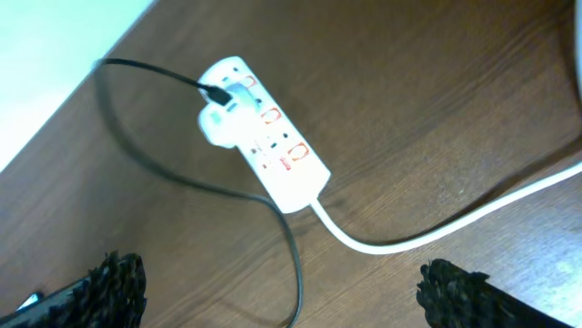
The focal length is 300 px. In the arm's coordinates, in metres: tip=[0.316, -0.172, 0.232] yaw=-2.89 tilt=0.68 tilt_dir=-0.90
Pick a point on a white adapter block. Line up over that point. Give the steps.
White adapter block: pixel (249, 126)
Going straight down, the gripper lands at: (358, 234)
Offset right in the image ≈ -0.110 m
Offset up in the image ≈ 0.117 m
Image right, in the arm's axes = (cos(yaw), sin(yaw)) = (cos(-2.89), sin(-2.89)) = (-0.969, -0.249)
Image up, in the arm's axes = (-sin(yaw), cos(yaw)) = (0.249, -0.969)
Move = offset right × image right + offset up × image up = -0.110 × (-0.969, -0.249) + 0.117 × (0.249, -0.969) = (0.136, -0.086) m
New position = tip + move = (0.316, -0.172) + (0.136, -0.086) = (0.452, -0.258) m
Length of the move = √(0.136² + (-0.086)²) = 0.161 m
Lined up before moving (within 0.02 m)? 0.161 ≥ 0.02, so no
